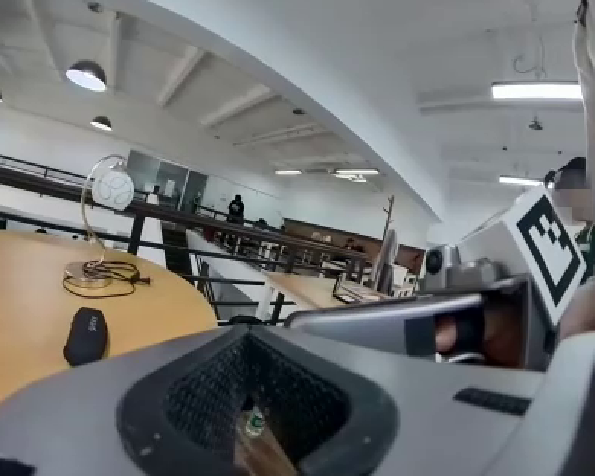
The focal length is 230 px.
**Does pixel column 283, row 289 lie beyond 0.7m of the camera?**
yes

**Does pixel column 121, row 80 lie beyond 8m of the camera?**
no

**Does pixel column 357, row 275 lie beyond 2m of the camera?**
yes

